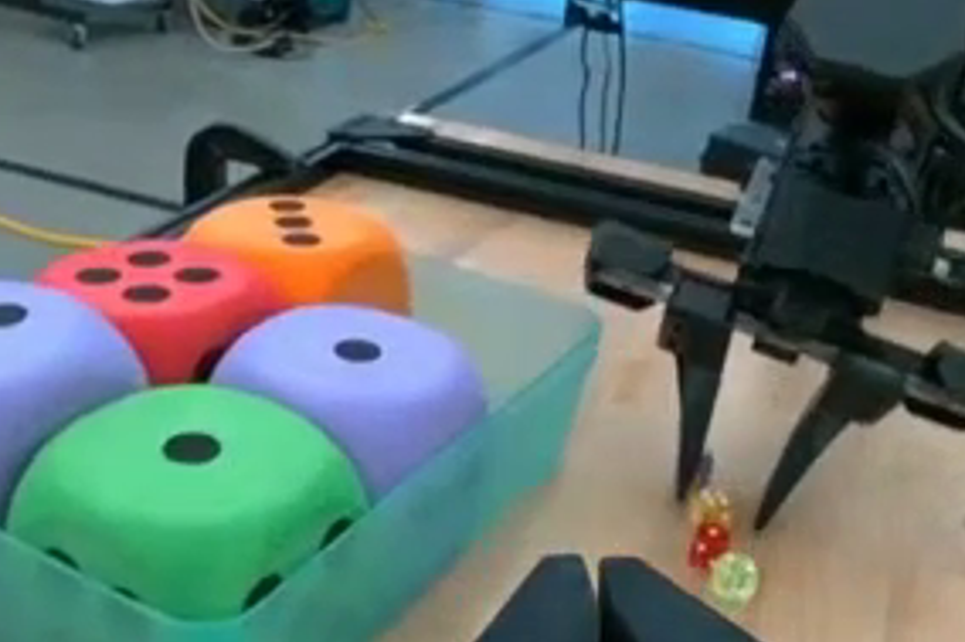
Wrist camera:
* **the green die located at column 191, row 490 span across:** 3 in.
* **closest between the orange die located at column 314, row 239 and the green die located at column 191, row 490:** The green die.
